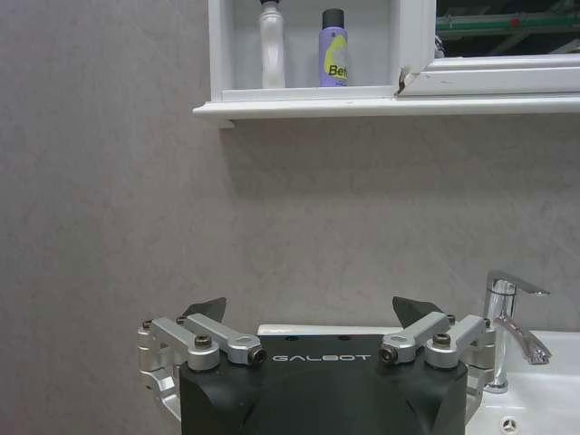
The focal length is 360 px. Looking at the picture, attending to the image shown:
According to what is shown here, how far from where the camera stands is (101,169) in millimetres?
664

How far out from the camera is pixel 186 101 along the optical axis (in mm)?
636

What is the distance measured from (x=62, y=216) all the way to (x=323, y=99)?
1.788 feet

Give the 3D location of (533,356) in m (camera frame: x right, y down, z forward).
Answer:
(0.310, 0.172, 0.451)

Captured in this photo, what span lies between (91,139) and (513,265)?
797mm

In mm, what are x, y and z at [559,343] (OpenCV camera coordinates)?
(457, 206, 600)

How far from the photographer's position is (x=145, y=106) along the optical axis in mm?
643

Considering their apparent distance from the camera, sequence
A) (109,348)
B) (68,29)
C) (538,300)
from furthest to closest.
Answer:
(109,348) > (68,29) > (538,300)

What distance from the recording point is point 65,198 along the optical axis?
678 millimetres

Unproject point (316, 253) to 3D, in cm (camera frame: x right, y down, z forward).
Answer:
(4.5, 5.6, 64.6)

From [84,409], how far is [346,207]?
683 millimetres

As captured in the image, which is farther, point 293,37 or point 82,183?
point 82,183

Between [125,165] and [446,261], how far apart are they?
0.610 m

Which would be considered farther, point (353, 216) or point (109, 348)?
point (109, 348)

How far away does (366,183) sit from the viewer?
2.043ft

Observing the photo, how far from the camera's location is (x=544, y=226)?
1.985 feet

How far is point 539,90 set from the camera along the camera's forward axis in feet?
1.567

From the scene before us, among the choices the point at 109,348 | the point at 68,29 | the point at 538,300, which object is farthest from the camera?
the point at 109,348

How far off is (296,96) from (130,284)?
1.555ft

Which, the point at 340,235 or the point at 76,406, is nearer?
the point at 340,235

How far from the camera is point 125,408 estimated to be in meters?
0.727

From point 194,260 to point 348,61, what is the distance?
1.487 ft

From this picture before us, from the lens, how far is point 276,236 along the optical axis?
64.9 cm
